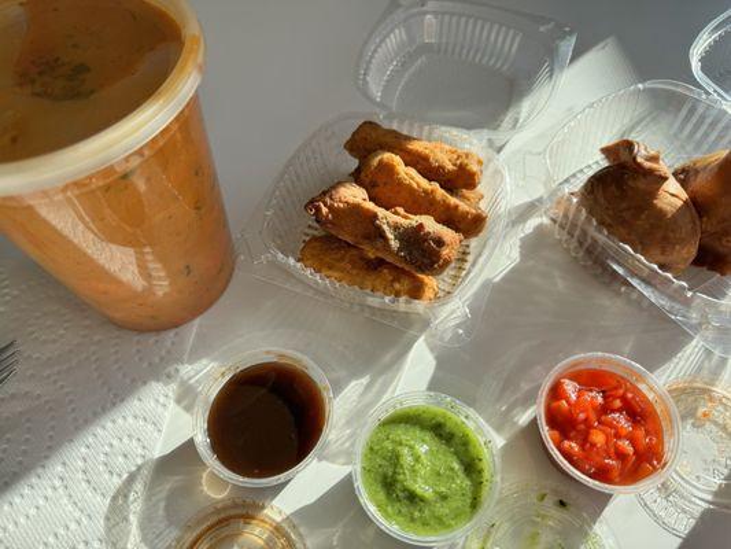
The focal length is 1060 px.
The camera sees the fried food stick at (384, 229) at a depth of 47.1 centimeters.
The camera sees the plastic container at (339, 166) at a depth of 52.8 centimeters.
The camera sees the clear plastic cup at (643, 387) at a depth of 46.2 centimeters.
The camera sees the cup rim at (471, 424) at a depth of 45.4 centimeters.
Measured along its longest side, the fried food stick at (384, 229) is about 6.9 centimeters.
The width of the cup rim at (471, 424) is 6.6 centimeters.
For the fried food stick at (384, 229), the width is 2.2 centimeters.
